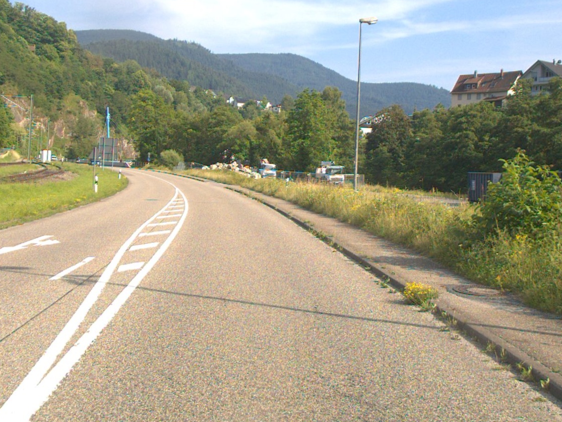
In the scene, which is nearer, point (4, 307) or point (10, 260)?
point (4, 307)

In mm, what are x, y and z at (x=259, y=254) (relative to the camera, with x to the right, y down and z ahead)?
(-407, 791, 15416)

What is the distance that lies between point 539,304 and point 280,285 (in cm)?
348

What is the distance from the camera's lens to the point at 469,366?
6704 millimetres

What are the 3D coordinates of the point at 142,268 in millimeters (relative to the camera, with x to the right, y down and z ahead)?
(-2205, 877, 12768)

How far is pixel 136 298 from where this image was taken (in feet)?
31.8

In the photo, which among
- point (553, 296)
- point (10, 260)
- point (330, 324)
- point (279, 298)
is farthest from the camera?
point (10, 260)

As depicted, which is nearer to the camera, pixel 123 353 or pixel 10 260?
pixel 123 353

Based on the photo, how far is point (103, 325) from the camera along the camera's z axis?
26.6 ft

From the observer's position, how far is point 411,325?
8390 millimetres

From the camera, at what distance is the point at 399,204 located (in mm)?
21356

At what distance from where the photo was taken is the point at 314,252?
15965mm

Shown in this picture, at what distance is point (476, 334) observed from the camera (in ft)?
25.7

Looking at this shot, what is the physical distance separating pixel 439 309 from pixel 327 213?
19.5 metres

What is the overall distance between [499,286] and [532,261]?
1.99 ft

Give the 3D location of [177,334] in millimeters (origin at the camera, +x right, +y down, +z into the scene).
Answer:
(-991, 1135, 7737)

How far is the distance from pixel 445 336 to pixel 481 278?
395 cm

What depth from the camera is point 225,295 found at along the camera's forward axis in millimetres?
10198

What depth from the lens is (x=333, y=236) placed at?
18.7 m

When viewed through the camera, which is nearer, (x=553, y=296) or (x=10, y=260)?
(x=553, y=296)

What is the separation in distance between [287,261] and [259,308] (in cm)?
487

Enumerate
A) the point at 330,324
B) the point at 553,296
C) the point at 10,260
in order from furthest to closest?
the point at 10,260 > the point at 553,296 > the point at 330,324

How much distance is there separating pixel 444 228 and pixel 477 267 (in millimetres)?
3477
